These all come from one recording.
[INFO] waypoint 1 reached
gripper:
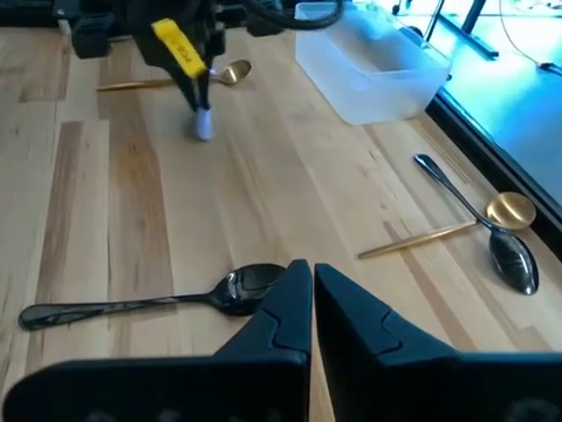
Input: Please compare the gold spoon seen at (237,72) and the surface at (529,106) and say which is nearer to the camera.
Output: the gold spoon seen at (237,72)
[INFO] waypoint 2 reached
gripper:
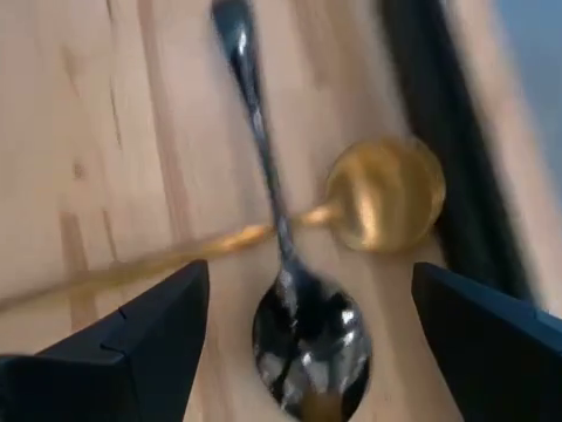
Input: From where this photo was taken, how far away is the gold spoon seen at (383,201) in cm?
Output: 12.5 cm
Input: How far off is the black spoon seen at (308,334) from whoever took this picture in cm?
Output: 12.3 cm
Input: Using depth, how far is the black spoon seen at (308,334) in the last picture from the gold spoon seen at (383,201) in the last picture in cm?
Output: 5.0 cm
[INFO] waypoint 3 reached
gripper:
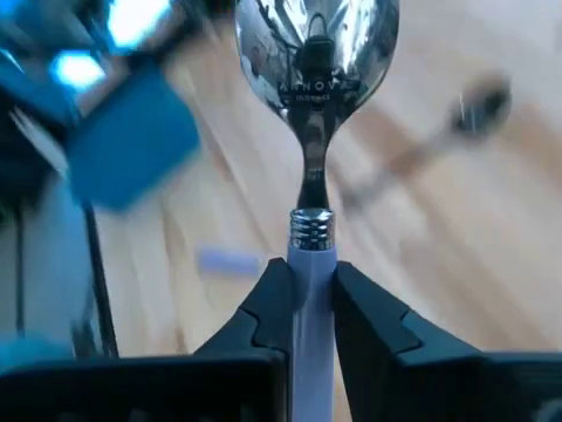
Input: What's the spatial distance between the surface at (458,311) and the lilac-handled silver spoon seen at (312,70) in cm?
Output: 25.2 cm
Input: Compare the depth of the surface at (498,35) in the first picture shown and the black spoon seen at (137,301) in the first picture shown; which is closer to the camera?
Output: the black spoon seen at (137,301) in the first picture shown
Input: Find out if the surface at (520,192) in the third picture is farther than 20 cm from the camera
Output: yes
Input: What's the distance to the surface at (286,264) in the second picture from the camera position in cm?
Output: 13.3 cm
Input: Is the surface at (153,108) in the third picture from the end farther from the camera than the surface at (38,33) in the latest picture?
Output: no
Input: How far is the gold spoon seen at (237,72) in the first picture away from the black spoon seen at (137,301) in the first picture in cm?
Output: 31.4 cm
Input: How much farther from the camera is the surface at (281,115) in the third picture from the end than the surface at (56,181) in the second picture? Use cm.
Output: 27.5 cm
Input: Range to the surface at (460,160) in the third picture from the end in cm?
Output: 40.7 cm
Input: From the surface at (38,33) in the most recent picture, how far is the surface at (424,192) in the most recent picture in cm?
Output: 58.2 cm
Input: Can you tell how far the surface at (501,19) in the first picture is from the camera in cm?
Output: 319.8 cm
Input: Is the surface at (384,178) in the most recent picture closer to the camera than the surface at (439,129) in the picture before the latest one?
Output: no
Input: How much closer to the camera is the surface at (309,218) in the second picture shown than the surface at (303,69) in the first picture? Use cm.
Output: 36.3 cm
